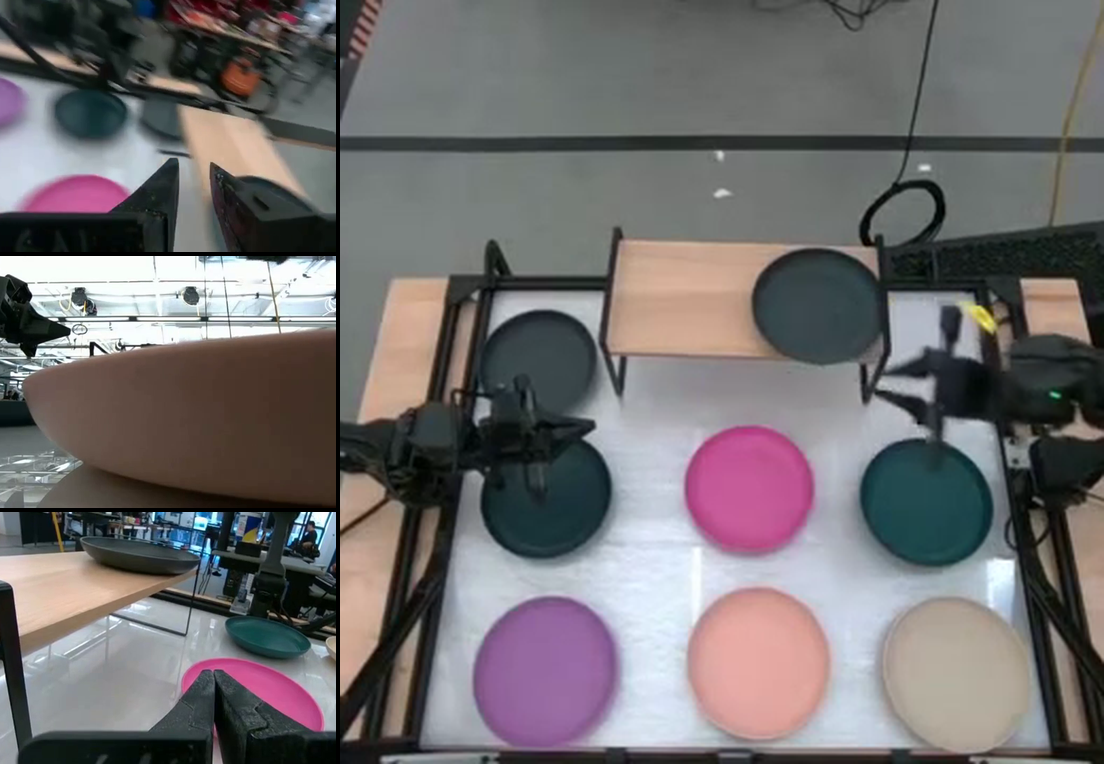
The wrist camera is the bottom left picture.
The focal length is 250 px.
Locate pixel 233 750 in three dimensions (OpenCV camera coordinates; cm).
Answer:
(1.9, 3.3, 7.0)

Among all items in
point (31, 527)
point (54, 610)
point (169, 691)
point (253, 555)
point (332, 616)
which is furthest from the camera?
point (31, 527)

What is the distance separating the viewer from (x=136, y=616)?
0.620 metres

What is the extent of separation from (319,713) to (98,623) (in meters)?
0.459

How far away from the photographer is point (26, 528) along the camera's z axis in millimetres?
5172

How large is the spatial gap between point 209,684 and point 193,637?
466mm

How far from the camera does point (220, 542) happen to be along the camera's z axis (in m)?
1.051

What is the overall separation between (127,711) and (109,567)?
0.682 ft

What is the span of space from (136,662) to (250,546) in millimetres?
831

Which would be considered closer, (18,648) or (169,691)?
(18,648)

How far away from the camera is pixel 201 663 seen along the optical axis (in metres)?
0.403

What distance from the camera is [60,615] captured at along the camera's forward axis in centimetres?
20.2

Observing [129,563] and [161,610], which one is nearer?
[129,563]

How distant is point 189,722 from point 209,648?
1.504 ft

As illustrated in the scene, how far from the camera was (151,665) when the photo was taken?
16.93 inches

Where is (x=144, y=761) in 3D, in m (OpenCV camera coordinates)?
(-0.003, 0.018, 0.035)

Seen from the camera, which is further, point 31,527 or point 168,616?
point 31,527

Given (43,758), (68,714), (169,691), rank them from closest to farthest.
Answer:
(43,758)
(68,714)
(169,691)

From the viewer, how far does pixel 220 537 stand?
3.438ft

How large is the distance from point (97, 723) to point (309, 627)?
608 millimetres

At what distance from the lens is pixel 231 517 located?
1009 millimetres

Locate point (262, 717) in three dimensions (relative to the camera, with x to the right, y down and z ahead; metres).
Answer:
(0.025, 0.021, 0.061)

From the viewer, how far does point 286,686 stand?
0.381 meters
